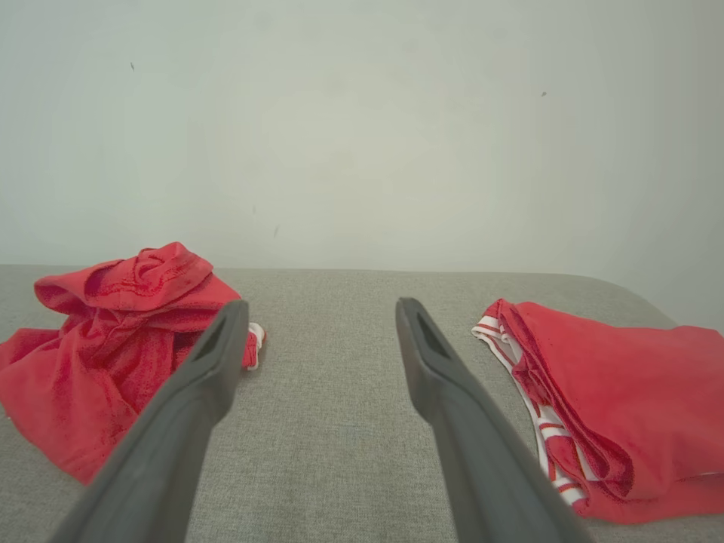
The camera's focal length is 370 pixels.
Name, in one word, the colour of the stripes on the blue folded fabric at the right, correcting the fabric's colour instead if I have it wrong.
Red
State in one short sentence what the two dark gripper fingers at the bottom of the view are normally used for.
They are normally used for grasping and holding objects.
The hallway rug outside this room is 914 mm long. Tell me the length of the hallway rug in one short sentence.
The hallway rug is 914 mm long.
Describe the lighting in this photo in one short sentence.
The scene is lit by soft, even light without harsh shadows.
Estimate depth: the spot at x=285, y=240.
approx. 618 mm
